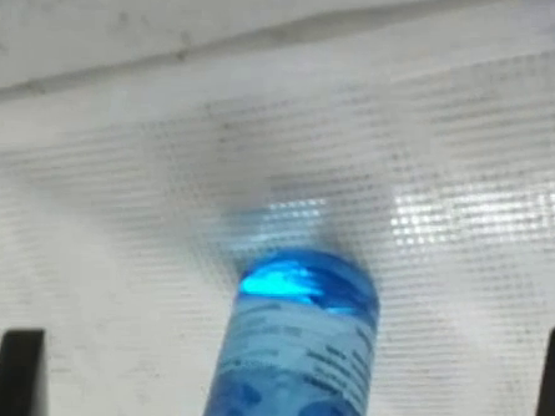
- How much more remote from the camera is pixel column 16, row 274 than pixel column 170, row 143 (mm)? Answer in a sentence.
- The depth of pixel column 16, row 274 exceeds that of pixel column 170, row 143 by 37 mm.
- Distance of the blue bottle @ column 284, row 406 from the lens (mm)? Answer in a sentence.
- The distance from the camera to the blue bottle @ column 284, row 406 is 173 mm.
- Tell me how far it is between the blue bottle @ column 284, row 406 and pixel column 508, row 241. Answer in mm. Answer in a sentence.
- The distance of the blue bottle @ column 284, row 406 from pixel column 508, row 241 is about 54 mm.
- Give the depth of pixel column 13, row 23 relative to the camera. Answer in mm. Answer in a sentence.
- The range from the camera to pixel column 13, row 23 is 172 mm.
